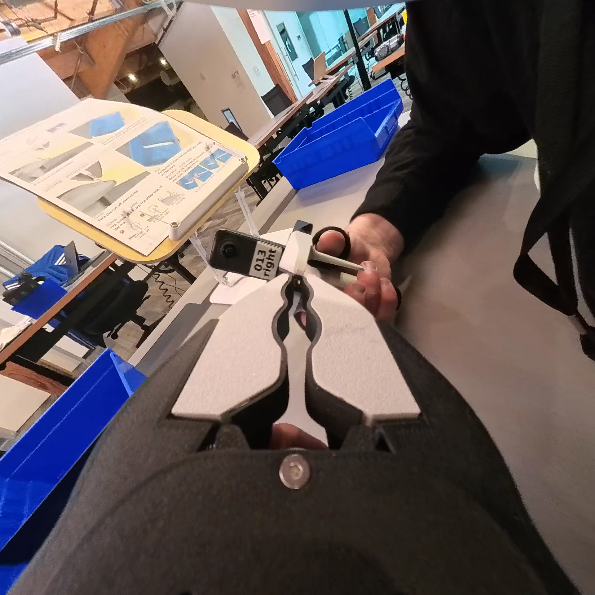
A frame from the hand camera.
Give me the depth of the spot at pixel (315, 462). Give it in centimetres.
5.0 cm
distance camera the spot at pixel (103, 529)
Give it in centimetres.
4.2 cm
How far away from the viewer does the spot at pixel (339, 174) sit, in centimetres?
65.4 cm
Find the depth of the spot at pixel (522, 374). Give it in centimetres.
18.8 cm
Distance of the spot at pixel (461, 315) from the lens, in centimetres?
24.2 cm
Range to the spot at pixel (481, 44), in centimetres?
20.9 cm
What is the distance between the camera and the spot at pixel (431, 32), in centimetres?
22.6 cm
